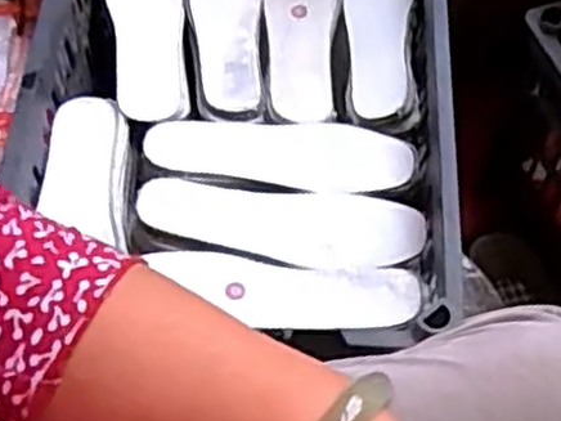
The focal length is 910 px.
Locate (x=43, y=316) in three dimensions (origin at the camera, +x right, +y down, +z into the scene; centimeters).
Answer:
(-8.5, 3.8, 32.6)

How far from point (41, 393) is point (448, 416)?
193 millimetres

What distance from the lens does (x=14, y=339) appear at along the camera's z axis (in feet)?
1.07

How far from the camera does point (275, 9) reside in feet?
2.82

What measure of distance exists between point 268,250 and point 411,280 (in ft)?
0.39

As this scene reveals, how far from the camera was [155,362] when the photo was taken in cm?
31.9

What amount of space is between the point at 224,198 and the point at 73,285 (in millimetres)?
419

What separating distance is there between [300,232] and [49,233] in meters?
0.39

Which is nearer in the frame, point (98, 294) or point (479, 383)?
point (98, 294)

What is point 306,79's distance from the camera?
2.745ft

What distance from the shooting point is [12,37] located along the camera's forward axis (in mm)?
1083

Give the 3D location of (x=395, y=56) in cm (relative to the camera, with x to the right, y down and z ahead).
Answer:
(10.5, -14.1, 82.9)

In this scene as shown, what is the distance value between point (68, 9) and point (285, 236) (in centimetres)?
29.6

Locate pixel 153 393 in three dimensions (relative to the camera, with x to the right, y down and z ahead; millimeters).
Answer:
(-44, 63, 314)

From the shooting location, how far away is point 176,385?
314 millimetres

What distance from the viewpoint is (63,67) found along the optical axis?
0.81 meters

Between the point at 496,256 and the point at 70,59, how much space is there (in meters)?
0.47

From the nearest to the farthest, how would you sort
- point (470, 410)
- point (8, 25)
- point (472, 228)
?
point (470, 410), point (472, 228), point (8, 25)

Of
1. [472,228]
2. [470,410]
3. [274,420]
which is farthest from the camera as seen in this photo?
[472,228]

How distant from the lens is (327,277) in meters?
0.68

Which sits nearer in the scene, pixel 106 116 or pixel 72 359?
pixel 72 359

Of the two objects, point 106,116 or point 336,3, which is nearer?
point 106,116

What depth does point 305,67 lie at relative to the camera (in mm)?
843
